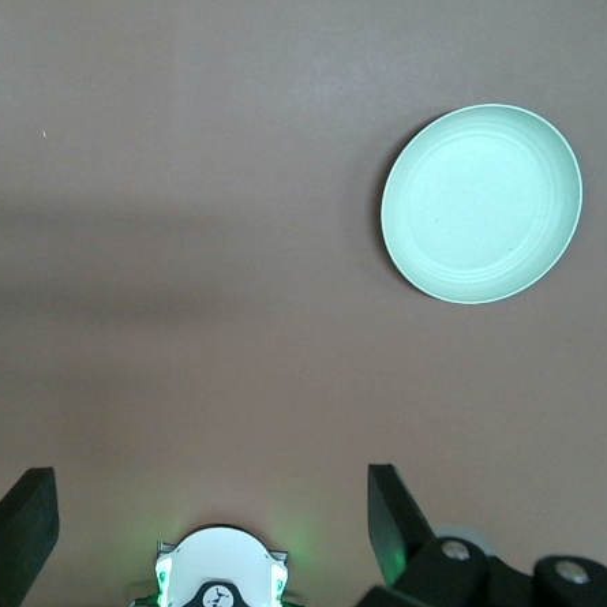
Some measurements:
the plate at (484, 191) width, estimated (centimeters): 22.8
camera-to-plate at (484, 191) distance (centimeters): 60.8
